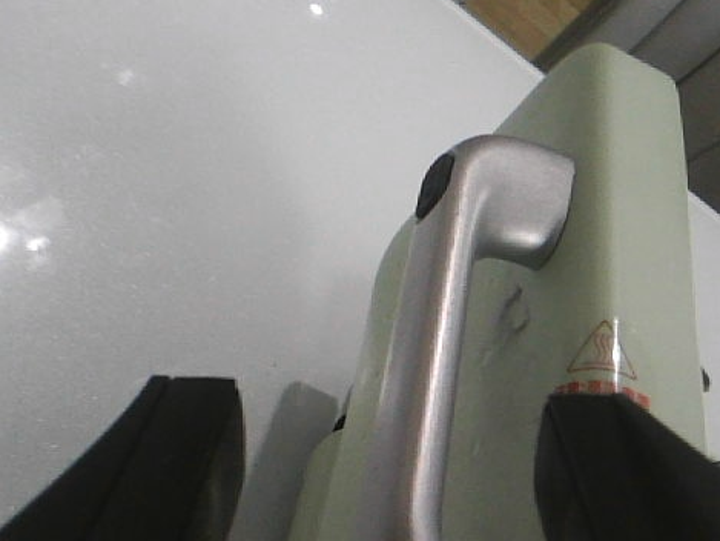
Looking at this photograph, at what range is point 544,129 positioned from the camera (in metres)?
0.255

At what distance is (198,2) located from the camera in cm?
47.5

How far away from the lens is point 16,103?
0.380 metres

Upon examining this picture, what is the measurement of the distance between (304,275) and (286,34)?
0.176m

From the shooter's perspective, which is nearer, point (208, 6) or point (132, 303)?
point (132, 303)

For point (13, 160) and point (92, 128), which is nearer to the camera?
point (13, 160)

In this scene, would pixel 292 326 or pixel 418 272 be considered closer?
pixel 418 272

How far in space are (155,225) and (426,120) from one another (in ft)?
0.783

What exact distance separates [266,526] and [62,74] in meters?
0.251

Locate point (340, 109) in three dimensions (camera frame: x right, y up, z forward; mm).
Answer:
(-13, 108, 508)

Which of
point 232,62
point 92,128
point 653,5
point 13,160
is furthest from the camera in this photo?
point 653,5

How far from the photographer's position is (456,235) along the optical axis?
192mm

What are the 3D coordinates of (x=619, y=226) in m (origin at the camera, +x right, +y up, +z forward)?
(0.070, 0.012, 0.200)

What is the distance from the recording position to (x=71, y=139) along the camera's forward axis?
390 mm

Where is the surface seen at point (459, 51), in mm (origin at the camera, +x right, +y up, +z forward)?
(82, 180, 615)

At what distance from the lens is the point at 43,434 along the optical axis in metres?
0.328

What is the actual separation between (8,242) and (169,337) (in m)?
0.083

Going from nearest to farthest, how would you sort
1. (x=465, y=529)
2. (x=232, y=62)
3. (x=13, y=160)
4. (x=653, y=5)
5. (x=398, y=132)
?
(x=465, y=529) → (x=13, y=160) → (x=232, y=62) → (x=398, y=132) → (x=653, y=5)

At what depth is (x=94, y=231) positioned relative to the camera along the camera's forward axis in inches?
14.81

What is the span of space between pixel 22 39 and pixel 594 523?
39.8 centimetres

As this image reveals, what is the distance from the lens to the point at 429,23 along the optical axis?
60.6 cm

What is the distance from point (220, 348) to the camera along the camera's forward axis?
39.0 centimetres

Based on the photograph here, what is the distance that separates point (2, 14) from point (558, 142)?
0.994 ft
